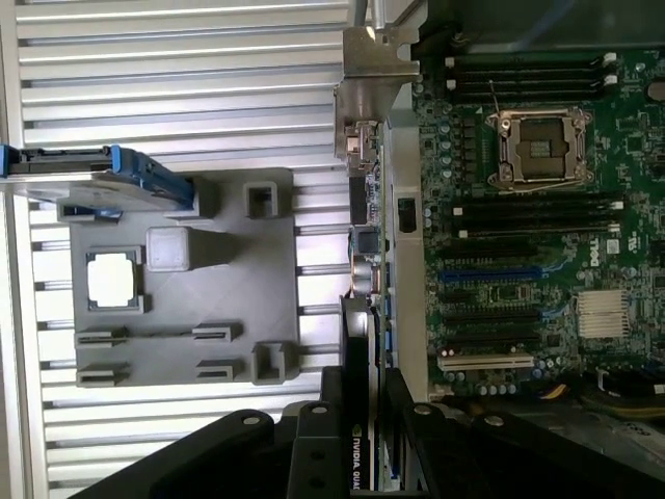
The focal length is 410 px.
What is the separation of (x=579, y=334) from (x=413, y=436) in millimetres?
354

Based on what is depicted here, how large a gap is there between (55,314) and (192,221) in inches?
6.57

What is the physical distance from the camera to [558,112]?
381mm

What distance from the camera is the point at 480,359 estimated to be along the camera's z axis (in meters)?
0.38

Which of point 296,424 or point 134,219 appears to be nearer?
point 296,424

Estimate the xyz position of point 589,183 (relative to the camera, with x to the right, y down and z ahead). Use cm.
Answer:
(24.2, -6.7, 38.4)

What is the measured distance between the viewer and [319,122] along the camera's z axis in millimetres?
402

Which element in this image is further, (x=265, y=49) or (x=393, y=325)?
(x=265, y=49)

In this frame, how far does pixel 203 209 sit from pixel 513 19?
308 millimetres

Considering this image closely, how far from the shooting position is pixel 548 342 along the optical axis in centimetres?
38.6

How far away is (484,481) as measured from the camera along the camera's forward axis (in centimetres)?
7.8

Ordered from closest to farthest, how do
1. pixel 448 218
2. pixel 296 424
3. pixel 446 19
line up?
pixel 296 424 < pixel 446 19 < pixel 448 218

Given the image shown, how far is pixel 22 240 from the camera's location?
0.40m

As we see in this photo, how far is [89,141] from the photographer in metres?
0.40

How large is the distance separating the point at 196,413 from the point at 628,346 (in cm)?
42.6

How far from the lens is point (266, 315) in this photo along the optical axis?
402mm

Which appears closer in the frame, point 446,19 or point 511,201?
point 446,19

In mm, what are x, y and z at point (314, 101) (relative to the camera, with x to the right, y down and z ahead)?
(-18, -149, 402)

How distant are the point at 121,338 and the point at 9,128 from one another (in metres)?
0.24

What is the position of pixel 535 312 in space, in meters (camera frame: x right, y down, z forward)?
(0.188, 0.054, 0.379)

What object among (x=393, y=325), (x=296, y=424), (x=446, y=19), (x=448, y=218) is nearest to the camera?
(x=296, y=424)

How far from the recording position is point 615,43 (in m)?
0.37

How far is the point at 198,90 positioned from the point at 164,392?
300mm
